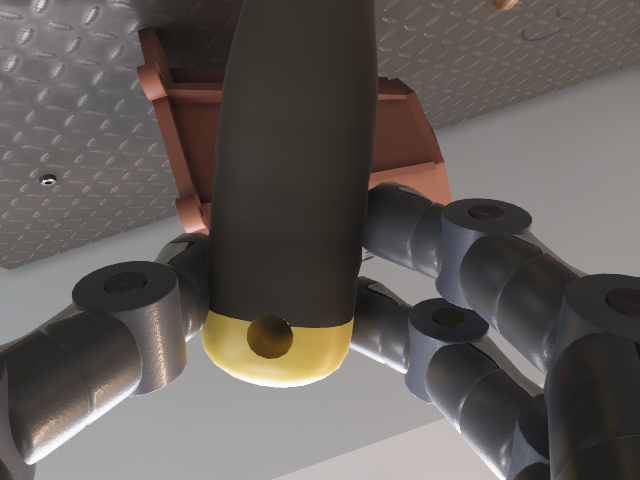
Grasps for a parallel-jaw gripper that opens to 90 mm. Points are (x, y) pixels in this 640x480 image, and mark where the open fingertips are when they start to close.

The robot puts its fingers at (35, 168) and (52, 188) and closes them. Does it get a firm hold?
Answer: Yes

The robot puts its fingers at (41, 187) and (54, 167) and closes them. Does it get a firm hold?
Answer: Yes

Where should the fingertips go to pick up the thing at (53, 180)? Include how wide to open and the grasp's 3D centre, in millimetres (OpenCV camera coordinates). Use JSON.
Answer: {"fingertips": [[29, 180], [64, 175]], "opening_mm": 40, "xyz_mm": [-342, -78, 713]}

